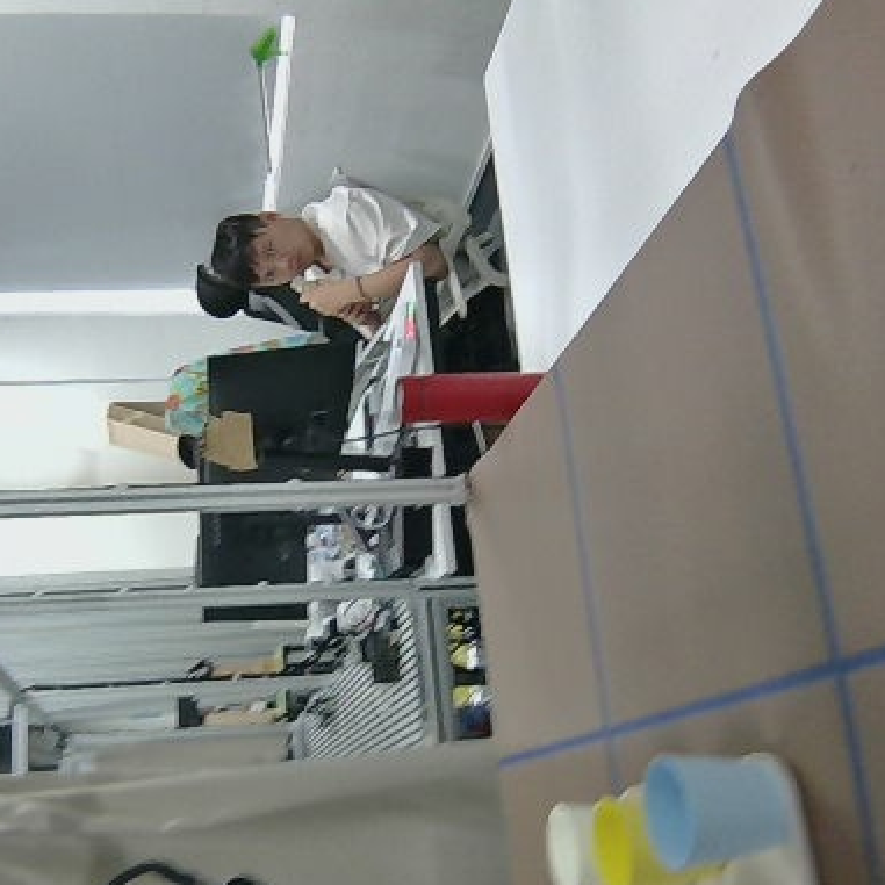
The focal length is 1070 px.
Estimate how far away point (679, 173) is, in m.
1.10
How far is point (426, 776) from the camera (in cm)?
199.7
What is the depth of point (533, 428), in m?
1.26
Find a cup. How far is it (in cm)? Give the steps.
Pixel: (718, 809)
Endpoints: (646, 811), (790, 811)
Apparent size = 790 - 646 = 144 px
True size ≈ 10.0 cm
Distance = focal length · true size / apparent size = 1070 · 10.0 / 144 = 74.3 cm
